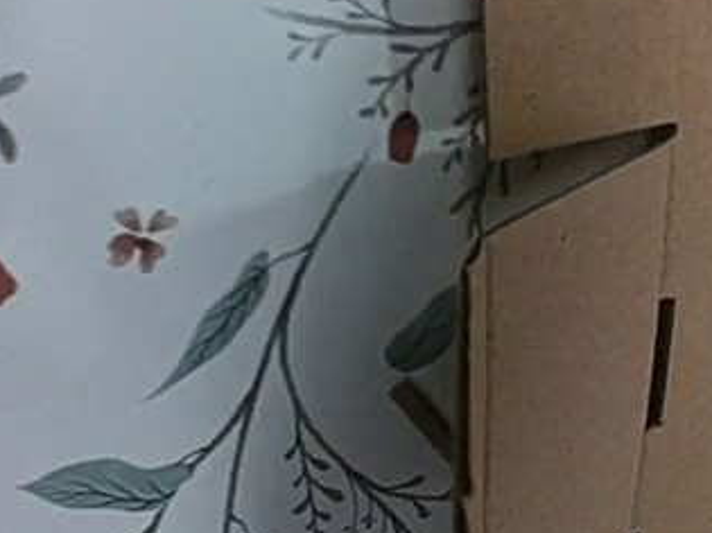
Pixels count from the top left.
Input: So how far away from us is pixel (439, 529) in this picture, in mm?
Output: 158 mm
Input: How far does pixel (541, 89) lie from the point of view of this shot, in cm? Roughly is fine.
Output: 11 cm
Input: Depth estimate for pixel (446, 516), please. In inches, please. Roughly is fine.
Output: 6 in
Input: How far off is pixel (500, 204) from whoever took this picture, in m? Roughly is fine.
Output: 0.13 m
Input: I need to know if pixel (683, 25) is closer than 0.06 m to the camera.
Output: no
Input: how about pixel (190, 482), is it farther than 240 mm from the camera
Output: no
